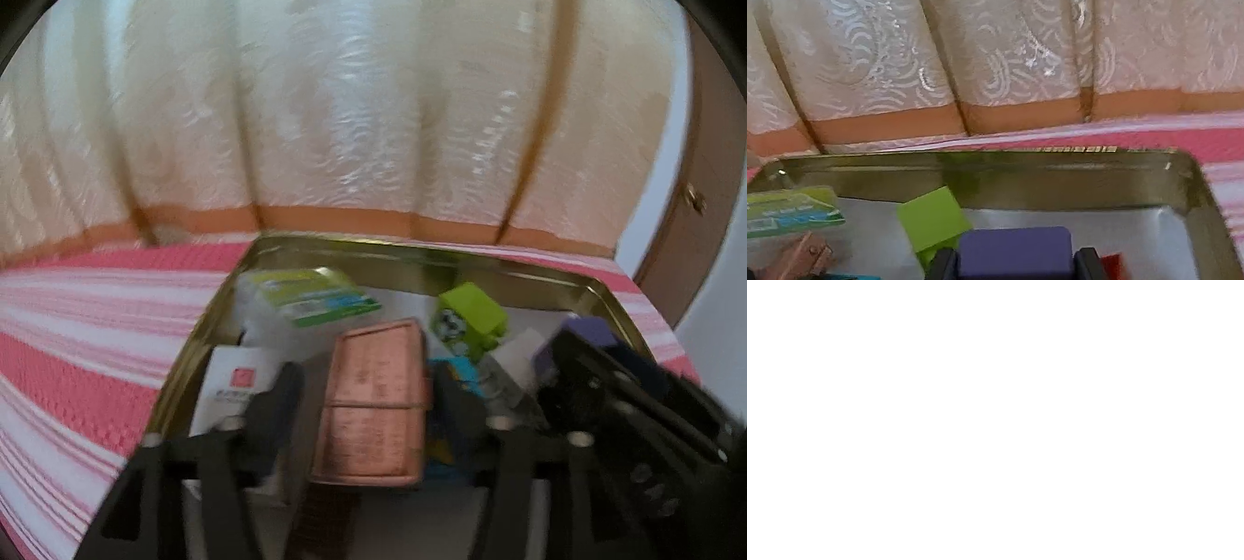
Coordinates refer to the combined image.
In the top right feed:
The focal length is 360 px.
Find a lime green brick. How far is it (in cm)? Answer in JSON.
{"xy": [933, 224], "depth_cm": 17.7}
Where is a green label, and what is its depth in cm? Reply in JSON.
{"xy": [787, 218], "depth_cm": 17.9}
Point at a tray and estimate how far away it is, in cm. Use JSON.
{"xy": [1214, 230], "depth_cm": 14.2}
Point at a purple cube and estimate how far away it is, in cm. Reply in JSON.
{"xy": [1016, 259], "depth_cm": 11.4}
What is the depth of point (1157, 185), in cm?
19.2
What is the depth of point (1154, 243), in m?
0.18
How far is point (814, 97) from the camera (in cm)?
29.6
